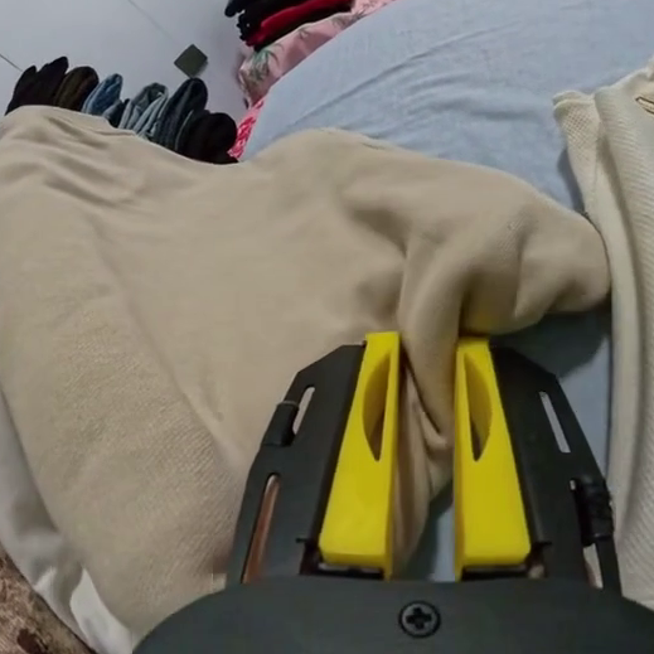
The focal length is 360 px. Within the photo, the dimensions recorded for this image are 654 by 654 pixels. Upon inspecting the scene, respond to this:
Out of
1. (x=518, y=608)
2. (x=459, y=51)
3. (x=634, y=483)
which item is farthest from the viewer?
(x=459, y=51)

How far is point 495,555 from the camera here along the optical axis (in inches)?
2.10

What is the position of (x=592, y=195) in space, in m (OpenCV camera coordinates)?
(0.134, -0.072, 0.144)

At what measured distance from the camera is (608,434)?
112 millimetres

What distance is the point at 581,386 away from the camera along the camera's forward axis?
129mm

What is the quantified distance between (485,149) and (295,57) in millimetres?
1110

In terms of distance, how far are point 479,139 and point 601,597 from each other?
0.914 ft

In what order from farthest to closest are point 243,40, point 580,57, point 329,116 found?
point 243,40 → point 329,116 → point 580,57

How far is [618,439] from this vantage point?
0.330 feet

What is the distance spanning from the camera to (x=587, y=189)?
147 mm

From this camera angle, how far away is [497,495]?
64 millimetres

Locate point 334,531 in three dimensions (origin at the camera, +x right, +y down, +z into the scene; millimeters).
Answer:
(0, 41, 65)

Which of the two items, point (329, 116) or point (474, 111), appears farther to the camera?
point (329, 116)

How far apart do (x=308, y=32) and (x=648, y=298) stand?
128.0 cm

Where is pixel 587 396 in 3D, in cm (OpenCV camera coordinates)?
(11.3, 3.0, 12.5)

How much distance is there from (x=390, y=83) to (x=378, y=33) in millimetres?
197

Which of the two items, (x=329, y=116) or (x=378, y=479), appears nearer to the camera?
(x=378, y=479)

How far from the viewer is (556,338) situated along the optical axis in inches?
5.70

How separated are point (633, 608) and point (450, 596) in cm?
3.3

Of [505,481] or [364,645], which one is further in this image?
[505,481]

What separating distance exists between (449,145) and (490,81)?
0.089m

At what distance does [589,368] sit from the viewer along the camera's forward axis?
0.424 feet

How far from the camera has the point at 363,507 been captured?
2.70 inches
